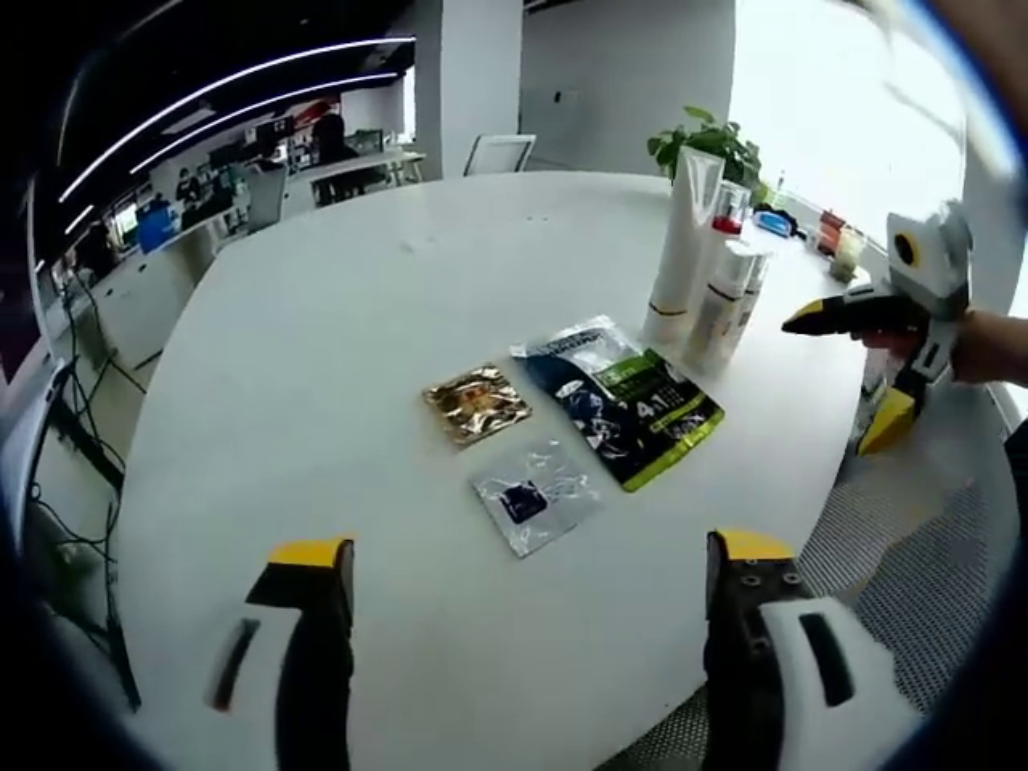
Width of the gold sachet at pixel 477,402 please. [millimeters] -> About 60 mm, judging by the image.
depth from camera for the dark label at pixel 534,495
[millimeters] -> The dark label at pixel 534,495 sits about 200 mm away.
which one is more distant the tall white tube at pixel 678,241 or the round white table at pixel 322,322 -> My answer is the round white table.
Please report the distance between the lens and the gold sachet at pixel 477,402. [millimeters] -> Somewhere near 254 mm.
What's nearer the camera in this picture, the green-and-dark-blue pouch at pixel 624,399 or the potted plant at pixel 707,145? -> The green-and-dark-blue pouch is closest.
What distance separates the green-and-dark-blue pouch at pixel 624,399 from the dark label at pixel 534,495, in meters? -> Just about 0.106 m.
